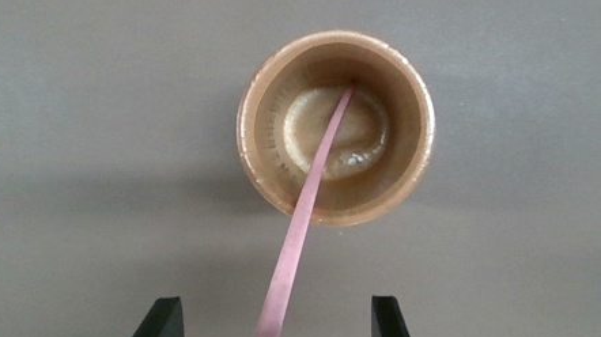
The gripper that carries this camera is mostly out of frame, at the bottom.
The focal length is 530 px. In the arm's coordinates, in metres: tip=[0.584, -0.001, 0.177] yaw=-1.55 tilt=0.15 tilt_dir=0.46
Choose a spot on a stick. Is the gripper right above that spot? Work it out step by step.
Stick: at (293, 258)
Spot straight below the gripper: (275, 321)
Gap right in the picture: about 0.003 m
Gap up in the picture: about 0.015 m
Picture right, in the arm's axes = (cos(yaw), sin(yaw)) = (cos(-1.55), sin(-1.55)) = (0.021, -1.000)
Picture up, in the arm's axes = (-sin(yaw), cos(yaw)) = (1.000, 0.021)
Move = gap right * picture right + gap up * picture up = 0.003 * (0.021, -1.000) + 0.015 * (1.000, 0.021) = (0.015, -0.003) m
New position = tip + move = (0.584, -0.001) + (0.015, -0.003) = (0.599, -0.004) m
Distance to move = sqrt(0.015^2 + (-0.003)^2) = 0.015 m
Lined up (within 0.02 m)? 0.015 < 0.02, so yes
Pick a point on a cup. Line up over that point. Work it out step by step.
Cup: at (409, 93)
Spot straight below the gripper: (275, 321)
Gap right in the picture: about 0.051 m
Gap up in the picture: about 0.076 m
Picture right, in the arm's axes = (cos(yaw), sin(yaw)) = (cos(-1.55), sin(-1.55)) = (0.021, -1.000)
Picture up, in the arm's axes = (-sin(yaw), cos(yaw)) = (1.000, 0.021)
Move = gap right * picture right + gap up * picture up = 0.051 * (0.021, -1.000) + 0.076 * (1.000, 0.021) = (0.077, -0.049) m
New position = tip + move = (0.584, -0.001) + (0.077, -0.049) = (0.661, -0.050) m
Distance to move = sqrt(0.077^2 + (-0.049)^2) = 0.091 m
Lined up before the move (within 0.02 m)? 0.091 >= 0.02, so no
